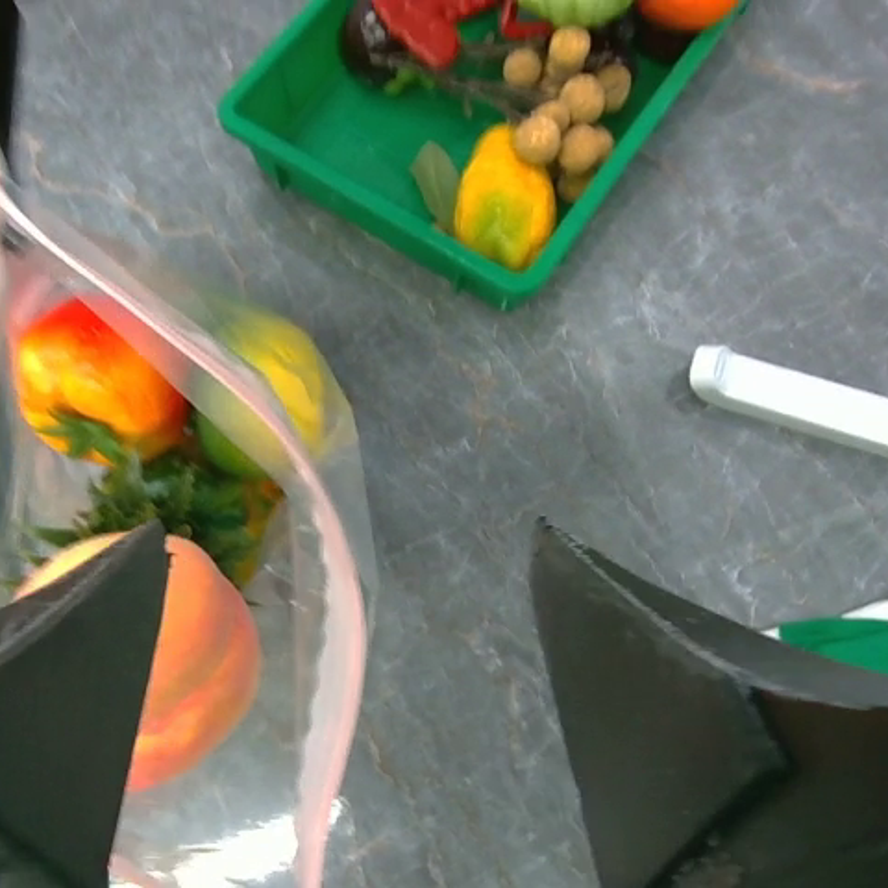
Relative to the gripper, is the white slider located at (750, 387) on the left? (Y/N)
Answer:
N
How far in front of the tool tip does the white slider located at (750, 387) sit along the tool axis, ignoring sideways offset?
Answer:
About 8.9 in
